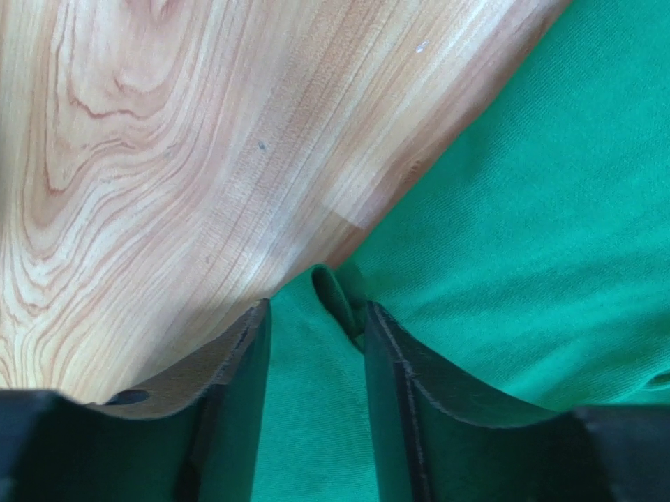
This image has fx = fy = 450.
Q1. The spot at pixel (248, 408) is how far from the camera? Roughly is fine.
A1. The spot at pixel (248, 408) sits about 10 cm away.

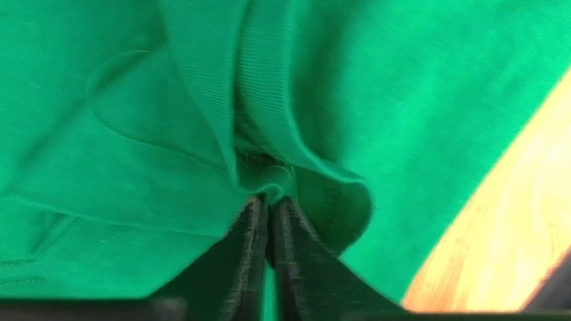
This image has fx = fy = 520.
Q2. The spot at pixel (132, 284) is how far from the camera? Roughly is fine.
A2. The spot at pixel (132, 284) sits about 19 cm away.

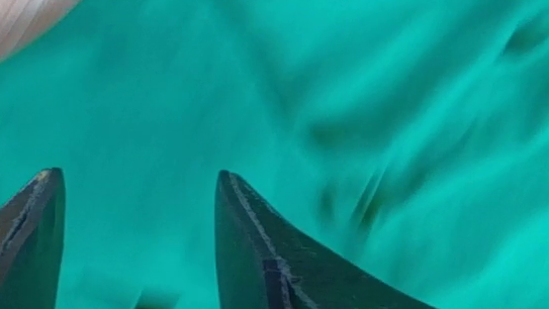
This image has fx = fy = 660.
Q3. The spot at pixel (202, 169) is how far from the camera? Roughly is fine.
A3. The spot at pixel (202, 169) sits about 21 cm away.

